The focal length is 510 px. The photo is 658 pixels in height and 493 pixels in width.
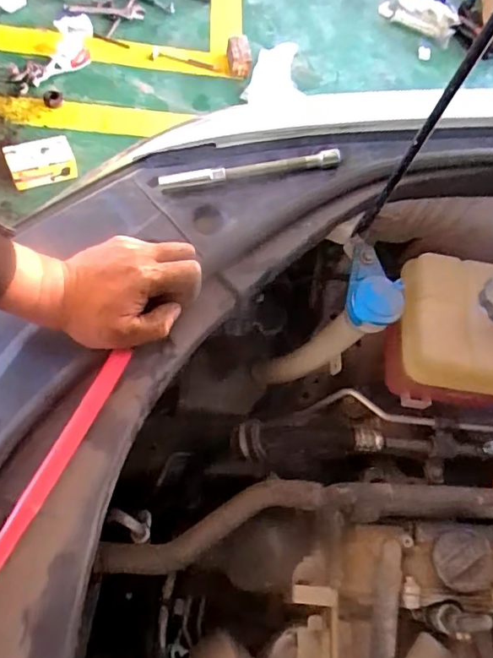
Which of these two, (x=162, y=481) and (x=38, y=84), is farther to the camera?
(x=38, y=84)

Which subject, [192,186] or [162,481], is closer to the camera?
[192,186]

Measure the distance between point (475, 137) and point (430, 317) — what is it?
18.8 centimetres

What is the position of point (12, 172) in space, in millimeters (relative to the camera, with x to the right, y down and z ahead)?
(-635, -423, 1396)

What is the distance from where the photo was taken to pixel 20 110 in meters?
1.526

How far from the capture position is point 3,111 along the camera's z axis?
153.9cm

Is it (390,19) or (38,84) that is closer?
(38,84)

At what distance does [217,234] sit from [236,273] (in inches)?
1.82

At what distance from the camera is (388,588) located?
486 mm

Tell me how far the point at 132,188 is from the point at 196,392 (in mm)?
302

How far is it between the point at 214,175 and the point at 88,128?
1.246 m

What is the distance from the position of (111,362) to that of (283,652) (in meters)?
0.425

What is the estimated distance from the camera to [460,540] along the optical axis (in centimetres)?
49.0

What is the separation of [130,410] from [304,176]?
0.916ft

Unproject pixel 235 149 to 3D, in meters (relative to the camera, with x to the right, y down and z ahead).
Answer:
(-0.011, -0.183, 0.527)

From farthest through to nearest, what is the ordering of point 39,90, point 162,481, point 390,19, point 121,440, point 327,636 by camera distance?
1. point 390,19
2. point 39,90
3. point 162,481
4. point 327,636
5. point 121,440

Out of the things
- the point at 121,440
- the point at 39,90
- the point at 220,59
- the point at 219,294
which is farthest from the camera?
the point at 220,59

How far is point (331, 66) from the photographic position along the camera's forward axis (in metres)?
2.038

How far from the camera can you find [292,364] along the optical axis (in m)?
0.637

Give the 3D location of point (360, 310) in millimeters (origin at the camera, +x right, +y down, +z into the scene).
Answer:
(113, -18, 508)

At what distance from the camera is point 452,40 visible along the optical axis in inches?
87.44

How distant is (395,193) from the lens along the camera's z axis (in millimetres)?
525

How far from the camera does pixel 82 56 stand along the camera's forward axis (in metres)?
1.482
